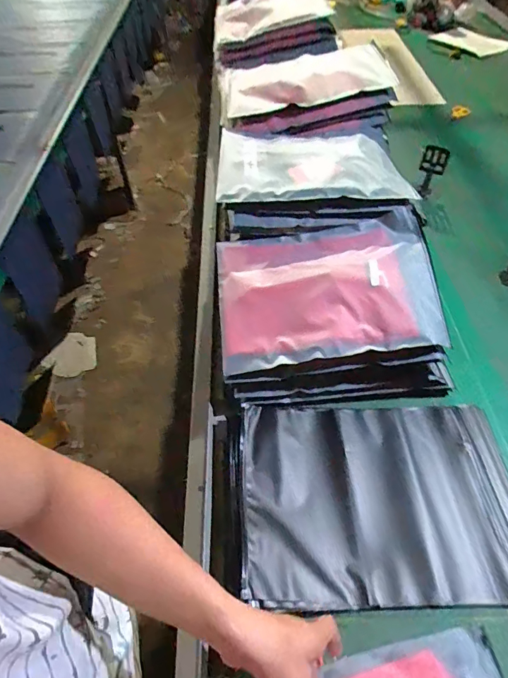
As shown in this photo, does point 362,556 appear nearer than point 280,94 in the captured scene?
Yes

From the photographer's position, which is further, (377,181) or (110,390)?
(110,390)

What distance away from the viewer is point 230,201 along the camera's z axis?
675mm

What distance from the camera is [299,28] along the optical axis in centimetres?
98.0

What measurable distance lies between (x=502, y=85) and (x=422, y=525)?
1.452 metres

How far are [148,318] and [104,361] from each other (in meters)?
0.278

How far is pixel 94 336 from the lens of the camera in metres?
1.863

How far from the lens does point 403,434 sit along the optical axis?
0.630m

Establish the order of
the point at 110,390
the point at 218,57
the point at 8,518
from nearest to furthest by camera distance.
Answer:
the point at 8,518, the point at 218,57, the point at 110,390

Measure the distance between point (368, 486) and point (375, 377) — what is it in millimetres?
158

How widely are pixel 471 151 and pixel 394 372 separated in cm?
84.3

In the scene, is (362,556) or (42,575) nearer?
(42,575)

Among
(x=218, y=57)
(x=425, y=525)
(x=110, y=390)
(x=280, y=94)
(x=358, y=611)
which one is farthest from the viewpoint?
(x=110, y=390)

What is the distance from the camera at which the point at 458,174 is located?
1059 mm

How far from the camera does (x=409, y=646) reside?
0.472 meters

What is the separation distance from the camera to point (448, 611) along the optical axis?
0.490 metres

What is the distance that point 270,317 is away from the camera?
0.615 m

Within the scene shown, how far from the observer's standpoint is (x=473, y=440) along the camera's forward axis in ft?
2.049

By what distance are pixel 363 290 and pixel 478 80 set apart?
1.263m

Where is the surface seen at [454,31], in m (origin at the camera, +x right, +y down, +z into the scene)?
(0.770, -1.178, 1.579)

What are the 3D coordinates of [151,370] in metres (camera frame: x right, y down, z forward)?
(-0.449, 0.137, 1.801)

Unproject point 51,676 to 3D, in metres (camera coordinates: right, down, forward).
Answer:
(-0.174, 0.290, 0.354)

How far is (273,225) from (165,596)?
550 mm
